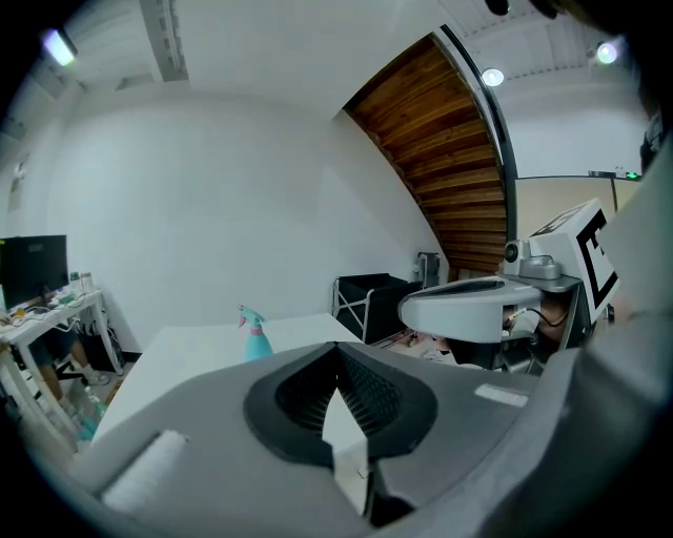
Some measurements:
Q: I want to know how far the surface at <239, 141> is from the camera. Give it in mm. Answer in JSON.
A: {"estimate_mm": 965}
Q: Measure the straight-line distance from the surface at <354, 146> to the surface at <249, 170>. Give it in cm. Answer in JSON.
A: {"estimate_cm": 112.4}
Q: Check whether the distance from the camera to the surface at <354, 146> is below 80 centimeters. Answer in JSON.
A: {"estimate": false}
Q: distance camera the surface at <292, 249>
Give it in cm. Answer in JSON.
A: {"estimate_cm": 134.8}
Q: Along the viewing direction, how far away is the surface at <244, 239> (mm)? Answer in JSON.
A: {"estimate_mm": 1142}
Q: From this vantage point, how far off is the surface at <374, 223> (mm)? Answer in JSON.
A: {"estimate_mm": 1758}
